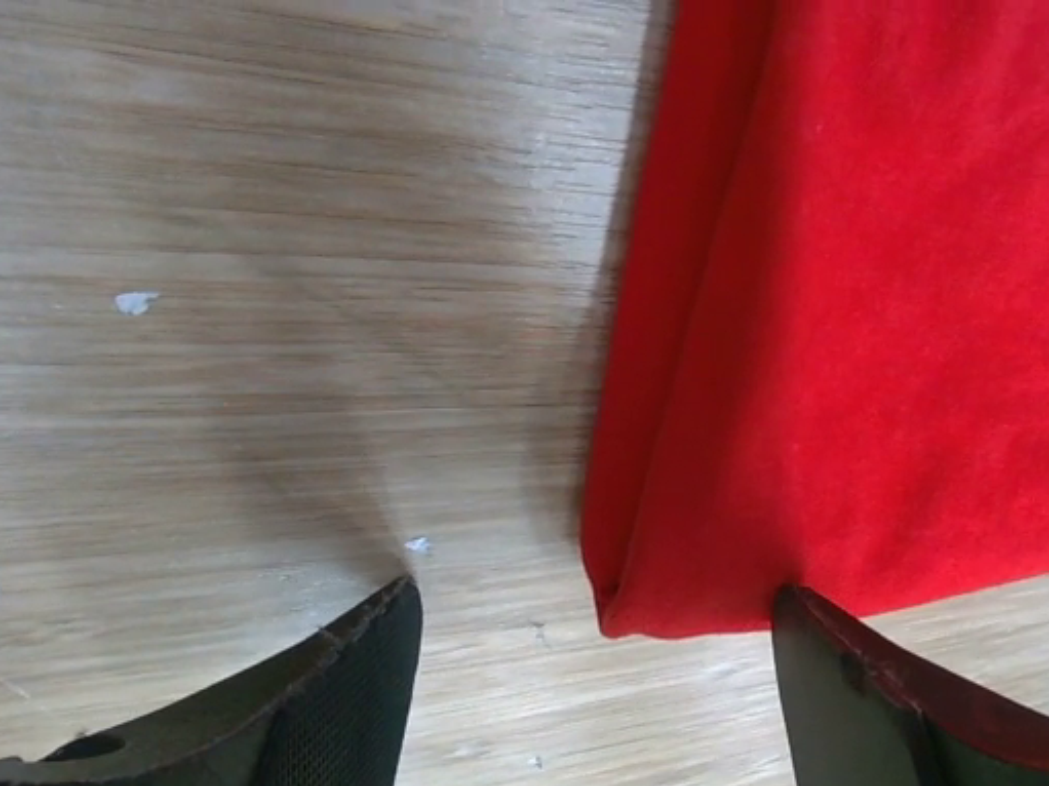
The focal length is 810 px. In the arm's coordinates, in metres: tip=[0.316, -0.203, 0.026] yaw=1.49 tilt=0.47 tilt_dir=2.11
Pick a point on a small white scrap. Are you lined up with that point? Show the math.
Small white scrap: pixel (132, 302)
Spot straight below the gripper: (600, 593)
Gap right in the image ~ -0.060 m
Gap up in the image ~ 0.061 m
Image right, in the arm's axes = (cos(yaw), sin(yaw)) = (cos(1.49), sin(1.49)) = (0.081, 0.997)
Image up, in the arm's axes = (-sin(yaw), cos(yaw)) = (-0.997, 0.081)
Move = gap right * image right + gap up * image up = -0.060 * (0.081, 0.997) + 0.061 * (-0.997, 0.081) = (-0.066, -0.055) m
New position = tip + move = (0.316, -0.203) + (-0.066, -0.055) = (0.250, -0.258) m
Length of the move = sqrt((-0.066)**2 + (-0.055)**2) = 0.086 m
Lined up (within 0.02 m)? 0.086 >= 0.02, so no
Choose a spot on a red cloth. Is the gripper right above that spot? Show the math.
Red cloth: pixel (943, 323)
Spot straight below the gripper: (600, 593)
Gap right in the image ~ 0.069 m
Gap up in the image ~ 0.042 m
Image right, in the arm's axes = (cos(yaw), sin(yaw)) = (cos(1.49), sin(1.49)) = (0.081, 0.997)
Image up, in the arm's axes = (-sin(yaw), cos(yaw)) = (-0.997, 0.081)
Move = gap right * image right + gap up * image up = 0.069 * (0.081, 0.997) + 0.042 * (-0.997, 0.081) = (-0.036, 0.072) m
New position = tip + move = (0.316, -0.203) + (-0.036, 0.072) = (0.280, -0.131) m
Length of the move = sqrt((-0.036)**2 + 0.072**2) = 0.080 m
Lined up (within 0.02 m)? 0.080 >= 0.02, so no
